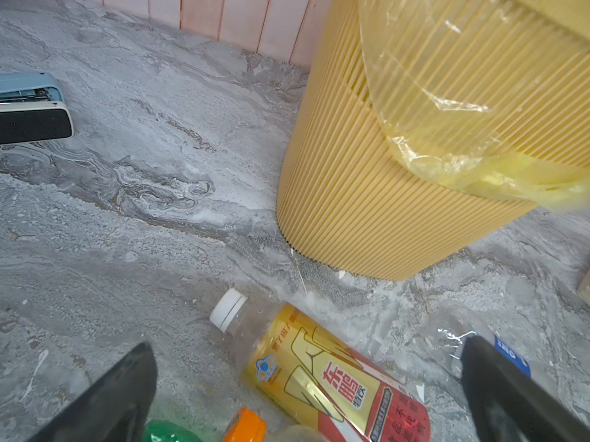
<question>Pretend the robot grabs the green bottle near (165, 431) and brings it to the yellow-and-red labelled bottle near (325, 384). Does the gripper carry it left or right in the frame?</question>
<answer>right</answer>
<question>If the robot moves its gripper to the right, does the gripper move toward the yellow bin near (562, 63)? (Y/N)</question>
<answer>Y</answer>
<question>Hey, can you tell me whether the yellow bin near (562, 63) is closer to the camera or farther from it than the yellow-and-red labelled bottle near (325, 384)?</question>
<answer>closer</answer>
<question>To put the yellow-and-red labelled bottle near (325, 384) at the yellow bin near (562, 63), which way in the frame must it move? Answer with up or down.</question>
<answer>up</answer>
